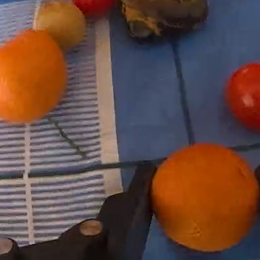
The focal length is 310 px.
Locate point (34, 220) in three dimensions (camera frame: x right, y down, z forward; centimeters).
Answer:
(-4.3, 4.0, 12.6)

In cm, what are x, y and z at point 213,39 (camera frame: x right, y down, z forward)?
(4.4, -4.7, 15.2)

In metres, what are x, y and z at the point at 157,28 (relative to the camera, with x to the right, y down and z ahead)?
(0.012, -0.049, 0.142)

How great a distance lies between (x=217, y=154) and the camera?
104 mm

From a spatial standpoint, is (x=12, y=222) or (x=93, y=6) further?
(x=93, y=6)

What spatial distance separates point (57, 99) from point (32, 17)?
2.63 inches

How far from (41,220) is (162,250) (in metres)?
0.052

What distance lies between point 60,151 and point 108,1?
3.15 inches

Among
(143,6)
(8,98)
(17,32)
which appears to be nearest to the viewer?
(8,98)

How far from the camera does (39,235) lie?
124mm

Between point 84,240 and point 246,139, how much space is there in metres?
0.087

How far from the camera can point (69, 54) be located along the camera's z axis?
15.6cm

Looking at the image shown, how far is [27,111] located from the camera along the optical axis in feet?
0.413

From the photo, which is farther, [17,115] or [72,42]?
[72,42]

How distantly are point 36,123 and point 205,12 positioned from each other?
0.101m

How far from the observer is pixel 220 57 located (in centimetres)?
14.8

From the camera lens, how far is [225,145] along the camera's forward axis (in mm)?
132

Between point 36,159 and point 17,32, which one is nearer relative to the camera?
point 36,159

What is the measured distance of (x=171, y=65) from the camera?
14.8 centimetres

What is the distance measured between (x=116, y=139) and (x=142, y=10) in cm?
6.2

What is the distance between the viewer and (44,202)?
12.9 cm

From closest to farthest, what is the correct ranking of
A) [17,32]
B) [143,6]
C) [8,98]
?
[8,98] → [143,6] → [17,32]

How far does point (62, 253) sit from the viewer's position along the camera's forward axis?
0.077 meters
